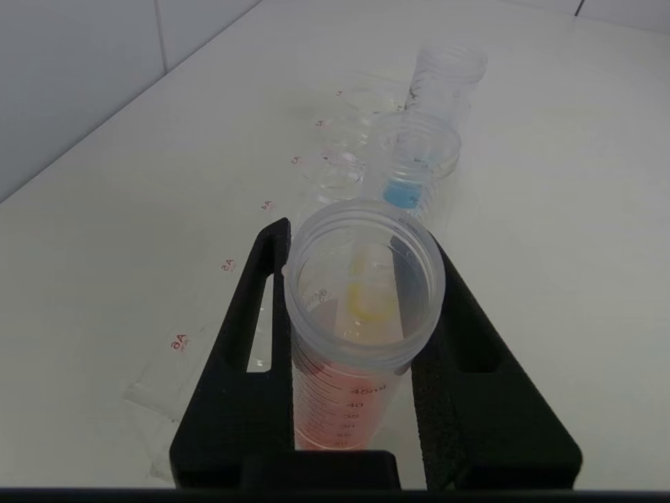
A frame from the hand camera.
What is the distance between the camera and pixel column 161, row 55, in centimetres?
I'd say 39.5 centimetres.
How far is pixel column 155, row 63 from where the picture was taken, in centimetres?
39.0 centimetres from the camera.
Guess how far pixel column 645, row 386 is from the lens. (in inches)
It's about 9.9 inches away.
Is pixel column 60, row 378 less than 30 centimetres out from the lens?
Yes.
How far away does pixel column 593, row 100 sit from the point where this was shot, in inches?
It's roughly 18.6 inches from the lens.
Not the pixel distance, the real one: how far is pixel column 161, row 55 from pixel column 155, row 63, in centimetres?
Looks like 1.1 centimetres.
